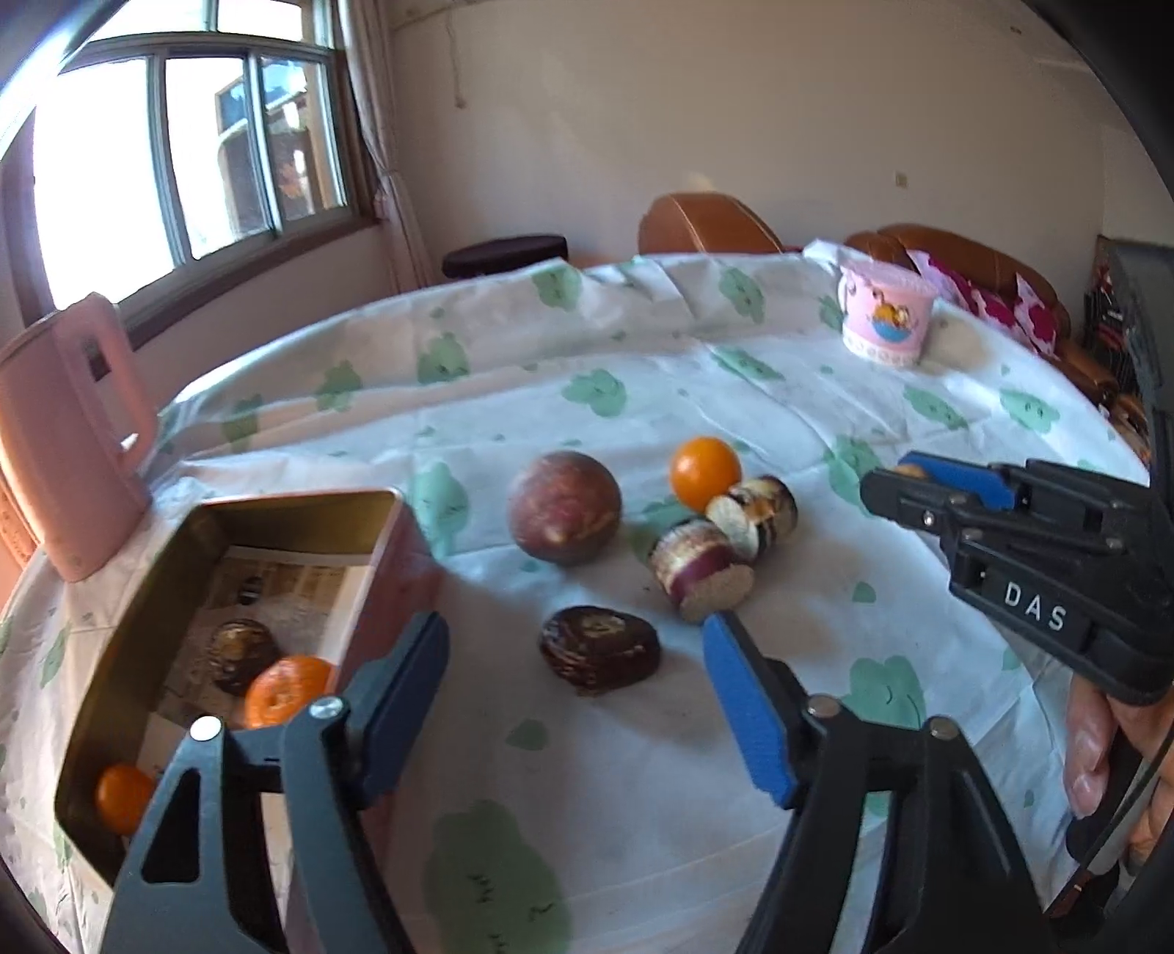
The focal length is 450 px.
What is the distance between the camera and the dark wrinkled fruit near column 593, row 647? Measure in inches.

Roughly 5.4 inches

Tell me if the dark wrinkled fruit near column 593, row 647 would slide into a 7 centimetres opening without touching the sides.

Yes

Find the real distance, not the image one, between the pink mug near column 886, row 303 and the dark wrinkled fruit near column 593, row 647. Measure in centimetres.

Roughly 37.9 centimetres

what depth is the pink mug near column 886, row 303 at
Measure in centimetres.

Roughly 29.3 centimetres

